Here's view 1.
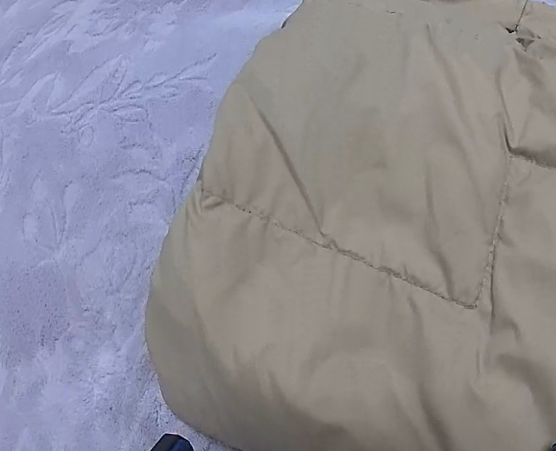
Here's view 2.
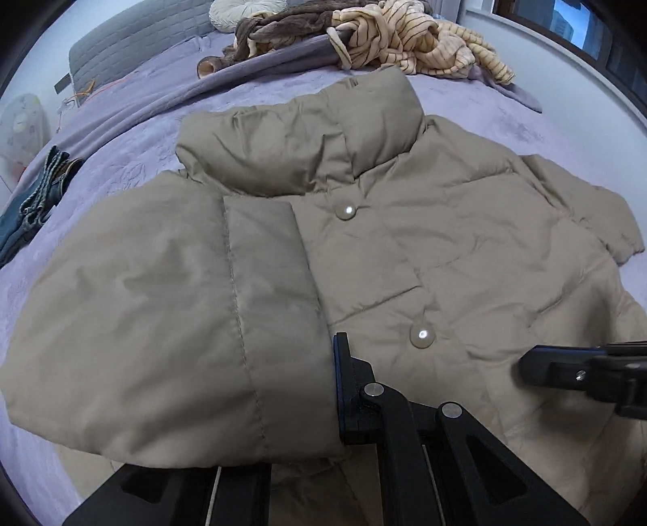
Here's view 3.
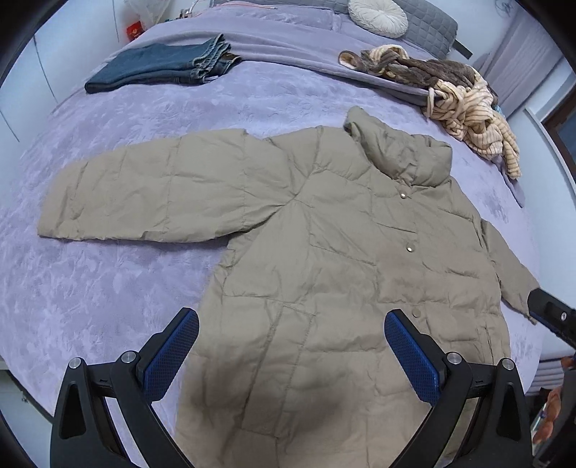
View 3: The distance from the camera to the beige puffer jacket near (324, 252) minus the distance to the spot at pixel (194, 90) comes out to -78 mm.
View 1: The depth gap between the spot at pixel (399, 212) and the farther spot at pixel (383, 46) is 33 mm.
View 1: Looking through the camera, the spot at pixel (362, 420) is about 107 mm away.
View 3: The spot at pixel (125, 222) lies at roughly 234 mm from the camera.
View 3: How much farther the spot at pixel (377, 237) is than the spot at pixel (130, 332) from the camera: 108 mm.
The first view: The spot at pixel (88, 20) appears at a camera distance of 259 mm.
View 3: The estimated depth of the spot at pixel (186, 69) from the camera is 344 mm.
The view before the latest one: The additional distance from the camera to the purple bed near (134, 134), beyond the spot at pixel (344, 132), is 104 mm.
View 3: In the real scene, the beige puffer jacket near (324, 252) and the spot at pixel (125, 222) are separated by 264 mm, point to point.
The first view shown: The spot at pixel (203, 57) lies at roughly 223 mm from the camera.
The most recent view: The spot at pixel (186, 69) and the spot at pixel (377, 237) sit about 526 mm from each other.
